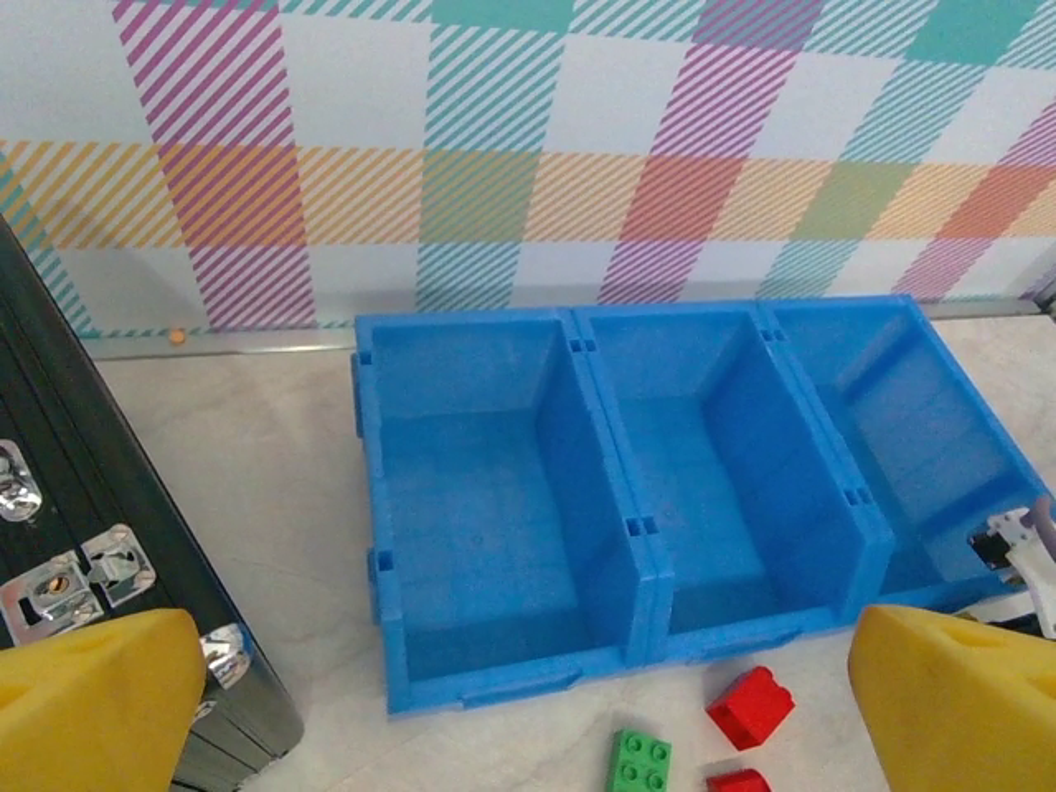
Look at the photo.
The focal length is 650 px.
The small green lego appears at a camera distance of 15.3 inches.
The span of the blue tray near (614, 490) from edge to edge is 9.6 inches.
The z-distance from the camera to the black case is 9.3 inches.
